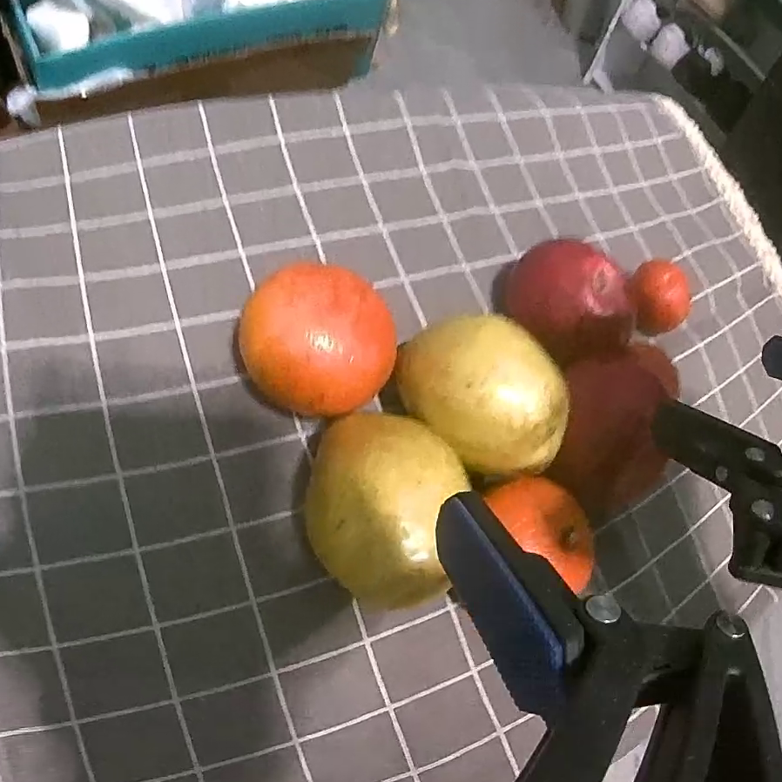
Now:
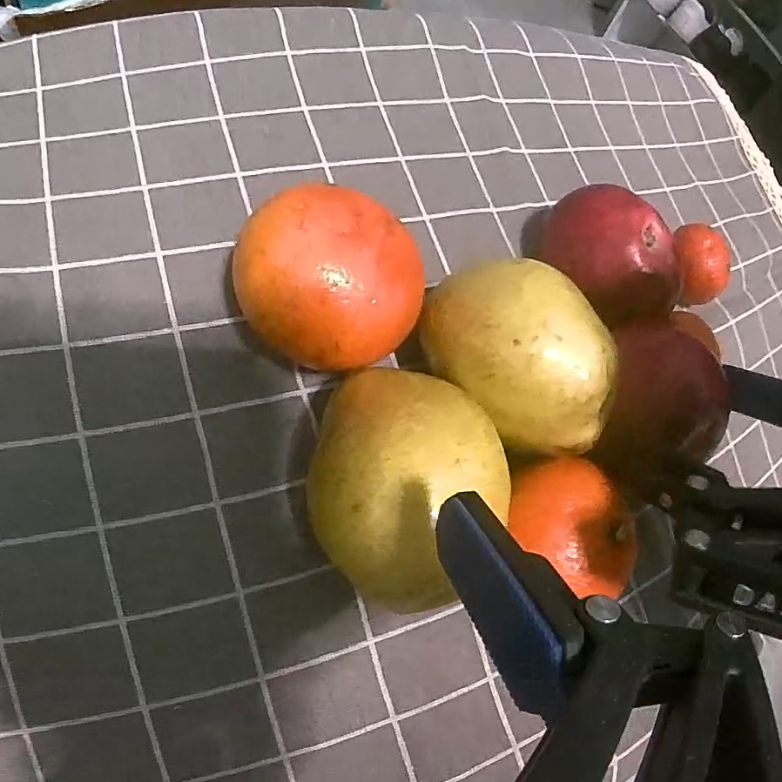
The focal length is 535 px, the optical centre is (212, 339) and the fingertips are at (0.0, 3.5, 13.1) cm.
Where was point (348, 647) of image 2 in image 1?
[346, 646]
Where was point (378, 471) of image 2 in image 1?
[356, 493]
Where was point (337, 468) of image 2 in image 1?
[326, 493]
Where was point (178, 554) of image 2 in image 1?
[198, 571]
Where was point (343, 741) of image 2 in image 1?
[346, 727]
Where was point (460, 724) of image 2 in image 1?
[447, 712]
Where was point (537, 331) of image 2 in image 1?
[487, 375]
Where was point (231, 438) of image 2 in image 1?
[242, 474]
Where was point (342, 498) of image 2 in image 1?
[329, 517]
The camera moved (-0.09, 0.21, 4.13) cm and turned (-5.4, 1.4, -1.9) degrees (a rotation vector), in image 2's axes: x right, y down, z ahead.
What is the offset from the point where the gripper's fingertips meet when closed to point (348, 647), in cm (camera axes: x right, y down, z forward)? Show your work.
Same point in image 1: (346, 646)
Lens distortion: too large to triangulate
Depth by eye: about 15.9 cm
Right of the camera: about 4.7 cm
Down from the camera: about 10.7 cm
From the fingertips = (right, down, depth) - fingertips = (4.7, 10.7, 15.9) - (0.0, 3.5, 13.1) = (4.7, 7.2, 2.8) cm
Between the fingers? no
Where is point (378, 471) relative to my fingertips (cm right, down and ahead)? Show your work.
Same point in image 1: (356, 493)
Lens distortion: small
Without the rotation = (356, 493) rotated by (5.4, -1.4, 1.9) degrees = (335, 443)
Parallax in x = 335 - 378 = -43 px
Pixels from centre = 335 - 212 = 123 px
Depth = (focal length * move right - pixels from centre * move ahead) / parallax = (535 * (-0.09) - 123 * 4.13) / (-43) = (-48.15 - 507.99) / (-43) = -556.14 / (-43) = 12.9 cm
Right of the camera: about 4.3 cm
Down from the camera: about 3.4 cm
From the fingertips = (right, down, depth) - fingertips = (4.3, 3.4, 12.9) - (0.0, 3.5, 13.1) = (4.3, -0.1, -0.2) cm
Between the fingers? maybe
